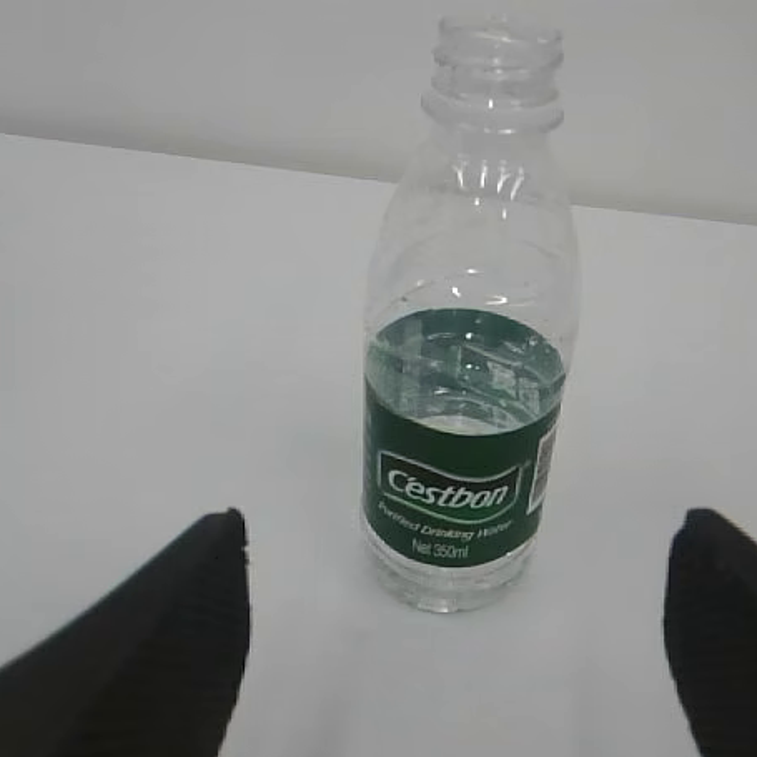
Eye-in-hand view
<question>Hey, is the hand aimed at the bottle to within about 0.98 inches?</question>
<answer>yes</answer>
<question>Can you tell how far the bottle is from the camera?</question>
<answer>The bottle sits about 8.1 inches away.</answer>
